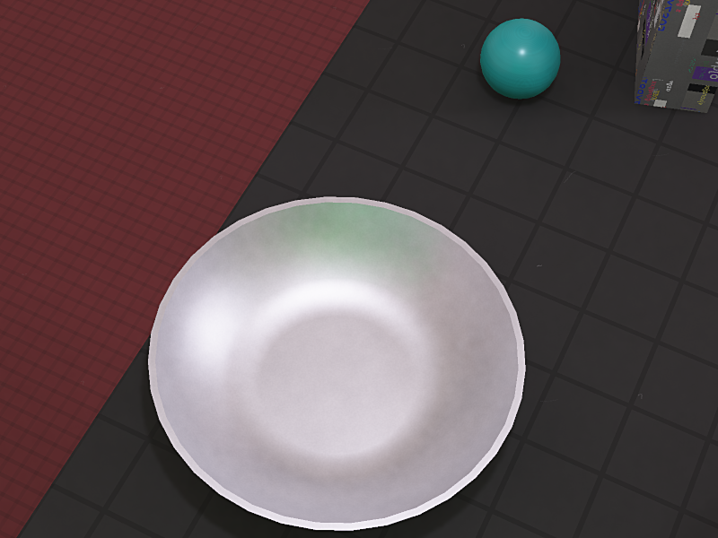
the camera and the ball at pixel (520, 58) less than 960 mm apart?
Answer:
Yes.
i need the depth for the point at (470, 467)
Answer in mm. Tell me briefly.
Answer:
I'd estimate 522 mm.
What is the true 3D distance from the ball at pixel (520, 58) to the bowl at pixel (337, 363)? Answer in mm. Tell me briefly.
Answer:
Close to 178 mm.
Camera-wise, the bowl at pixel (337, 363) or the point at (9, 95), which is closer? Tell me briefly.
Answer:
Looks like the bowl at pixel (337, 363).
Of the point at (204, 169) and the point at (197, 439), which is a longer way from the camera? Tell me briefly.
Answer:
The point at (204, 169).
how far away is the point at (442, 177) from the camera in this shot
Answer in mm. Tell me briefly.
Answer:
I'd estimate 636 mm.
